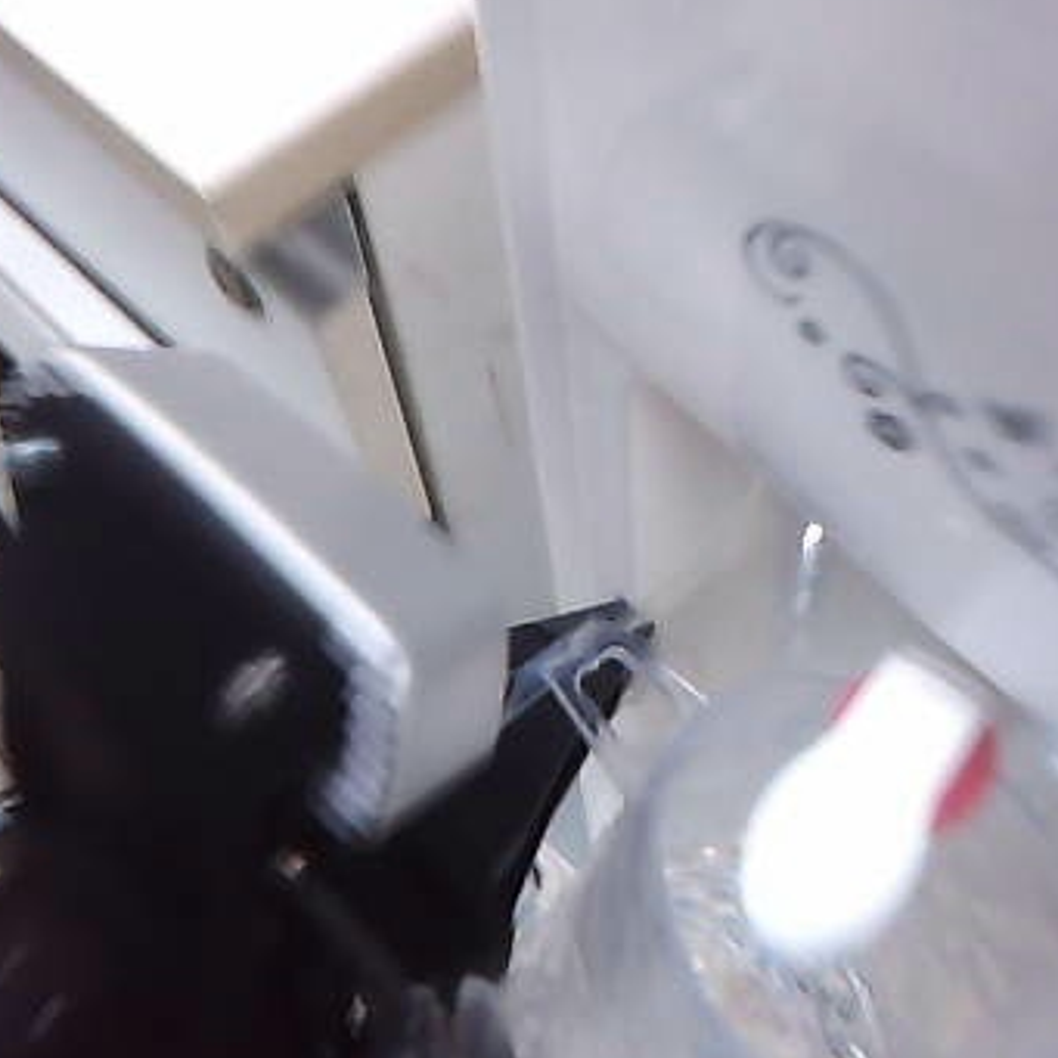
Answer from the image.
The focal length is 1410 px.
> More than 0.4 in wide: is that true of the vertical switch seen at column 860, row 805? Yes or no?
Yes.
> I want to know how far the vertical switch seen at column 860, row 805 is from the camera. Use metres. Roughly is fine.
The camera is 0.18 m from the vertical switch seen at column 860, row 805.
